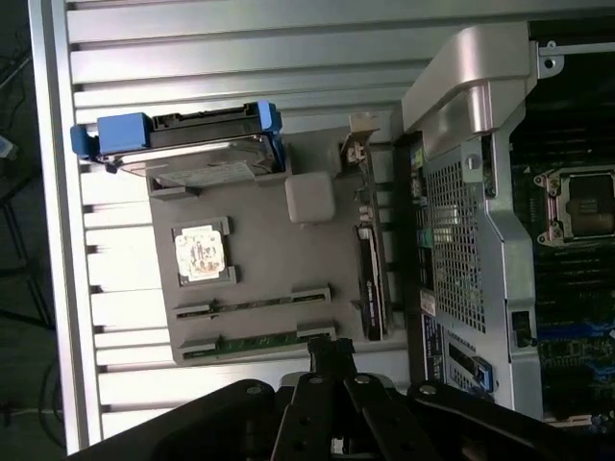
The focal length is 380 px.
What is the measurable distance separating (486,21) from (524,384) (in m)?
0.346

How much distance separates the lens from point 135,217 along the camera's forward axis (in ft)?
1.225

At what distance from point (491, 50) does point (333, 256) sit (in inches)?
8.47

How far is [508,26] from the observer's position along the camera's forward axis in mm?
204

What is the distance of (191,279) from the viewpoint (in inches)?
13.93

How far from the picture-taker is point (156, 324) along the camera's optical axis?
1.231 feet

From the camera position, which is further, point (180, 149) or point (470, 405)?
point (180, 149)

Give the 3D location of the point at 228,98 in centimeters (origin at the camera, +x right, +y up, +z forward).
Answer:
(-7.8, 13.6, 37.5)

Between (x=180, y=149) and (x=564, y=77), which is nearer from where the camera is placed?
(x=180, y=149)

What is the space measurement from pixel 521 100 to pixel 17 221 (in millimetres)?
1425

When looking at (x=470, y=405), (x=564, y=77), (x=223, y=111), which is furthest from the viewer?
(x=564, y=77)

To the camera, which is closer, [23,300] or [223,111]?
[223,111]

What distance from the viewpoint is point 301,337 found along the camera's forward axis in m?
0.351

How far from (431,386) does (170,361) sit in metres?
0.332

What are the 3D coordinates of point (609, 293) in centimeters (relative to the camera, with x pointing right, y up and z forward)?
(29.1, -5.6, 35.9)

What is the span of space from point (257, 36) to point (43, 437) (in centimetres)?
146.1

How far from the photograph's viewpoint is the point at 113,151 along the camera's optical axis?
21.3 centimetres

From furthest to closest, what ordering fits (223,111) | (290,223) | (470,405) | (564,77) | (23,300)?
(23,300) > (290,223) > (564,77) > (223,111) > (470,405)

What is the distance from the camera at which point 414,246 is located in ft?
1.184

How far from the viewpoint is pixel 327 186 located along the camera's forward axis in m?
0.229

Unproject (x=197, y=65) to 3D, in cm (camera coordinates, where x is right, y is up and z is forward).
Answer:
(-10.8, 16.9, 37.4)

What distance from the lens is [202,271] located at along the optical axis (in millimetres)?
353

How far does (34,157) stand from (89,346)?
3.671 feet
